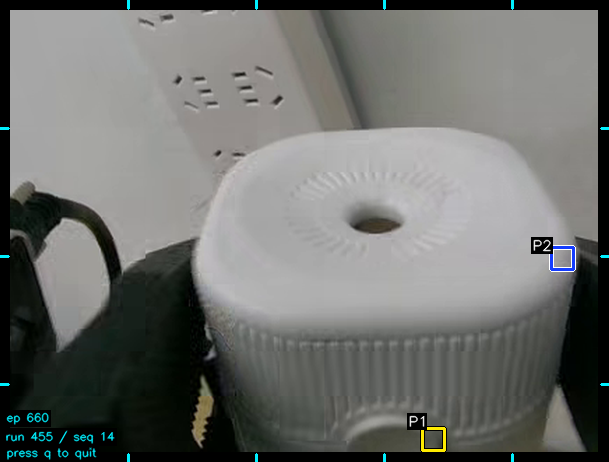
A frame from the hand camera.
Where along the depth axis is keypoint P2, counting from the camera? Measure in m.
Around 0.072 m
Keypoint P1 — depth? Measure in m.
Around 0.074 m
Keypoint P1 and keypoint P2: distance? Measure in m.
Around 0.029 m
